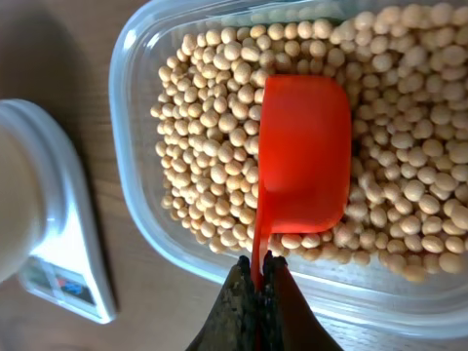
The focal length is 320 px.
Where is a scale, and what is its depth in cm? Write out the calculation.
Pixel: (62, 274)
Edges: (18, 99), (73, 311)
Size in pixels = √((73 − 18)² + (311 − 99)²) = 219 px
Physical size ≈ 22.2 cm
Depth = focal length × physical size ÷ size in pixels = 320 × 22.2 ÷ 219 = 32.4 cm
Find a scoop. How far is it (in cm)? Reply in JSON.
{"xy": [305, 137], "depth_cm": 9.9}
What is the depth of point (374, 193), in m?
0.111
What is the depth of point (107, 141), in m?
0.262
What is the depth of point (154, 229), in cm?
15.3
